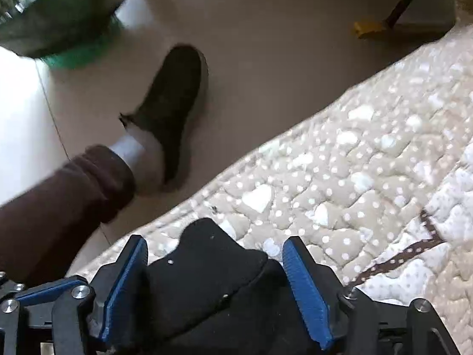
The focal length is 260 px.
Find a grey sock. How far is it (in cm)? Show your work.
Location: (138, 148)
Edge pixels: (126, 130), (160, 187)
Size in the image = √((160 - 126)² + (187 - 130)²) = 66 px
True size ≈ 9.3 cm
Depth = focal length · true size / size in the image = 260 · 9.3 / 66 = 36.6 cm
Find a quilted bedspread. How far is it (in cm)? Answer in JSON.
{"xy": [420, 186], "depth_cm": 11.2}
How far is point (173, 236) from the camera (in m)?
0.145
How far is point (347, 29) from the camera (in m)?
0.443
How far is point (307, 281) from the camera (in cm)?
8.2
